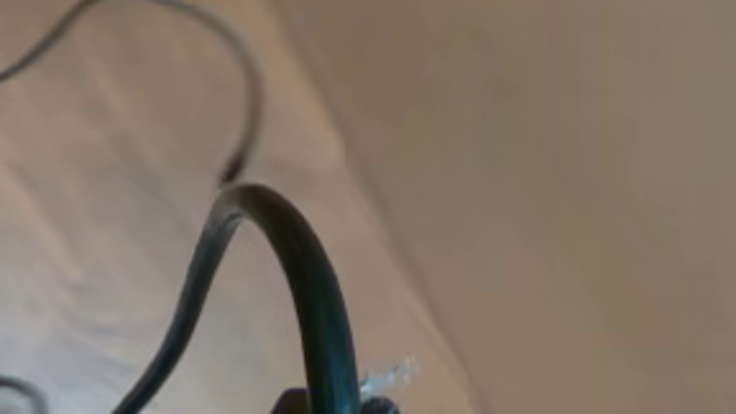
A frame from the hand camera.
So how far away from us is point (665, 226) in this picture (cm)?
55.6 cm
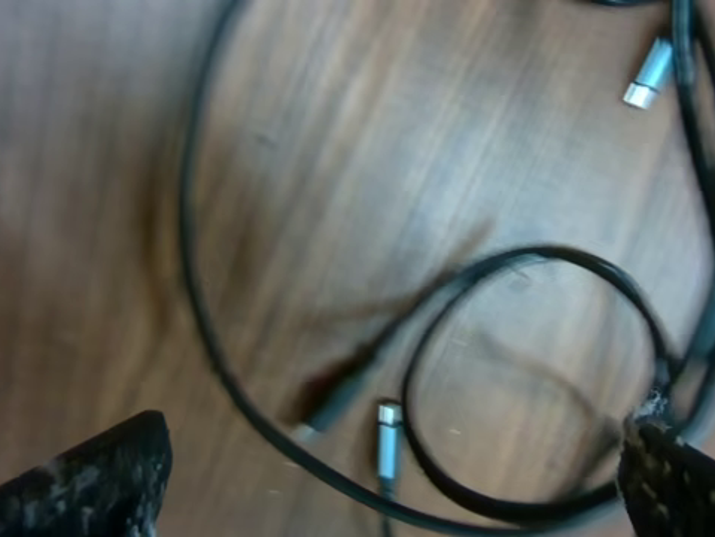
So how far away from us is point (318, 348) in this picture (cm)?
17.2 cm
